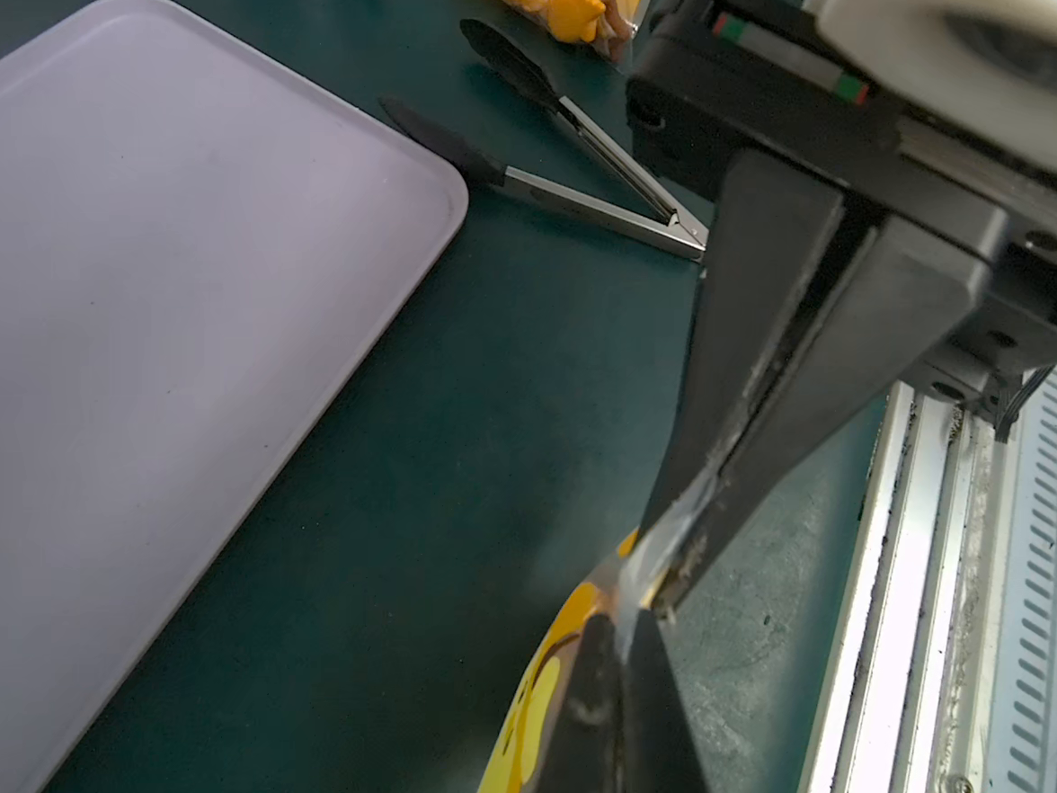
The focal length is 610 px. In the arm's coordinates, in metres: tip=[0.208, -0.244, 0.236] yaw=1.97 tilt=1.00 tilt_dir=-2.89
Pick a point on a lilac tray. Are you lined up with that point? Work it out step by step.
Lilac tray: at (84, 287)
Going straight down, the gripper lands at: (515, 667)
Offset right in the picture ≈ -0.235 m
Offset up in the picture ≈ 0.163 m
Picture right, in the arm's axes = (cos(yaw), sin(yaw)) = (cos(1.97), sin(1.97)) = (-0.389, 0.921)
Picture up, in the arm's axes = (-sin(yaw), cos(yaw)) = (-0.921, -0.389)
Move = offset right × picture right + offset up × picture up = -0.235 × (-0.389, 0.921) + 0.163 × (-0.921, -0.389) = (-0.059, -0.280) m
Goal = tip + move = (0.208, -0.244) + (-0.059, -0.280) = (0.149, -0.524) m
Length of the move = √((-0.059)² + (-0.280)²) = 0.286 m
Lined up (within 0.02 m)? 0.286 ≥ 0.02, so no
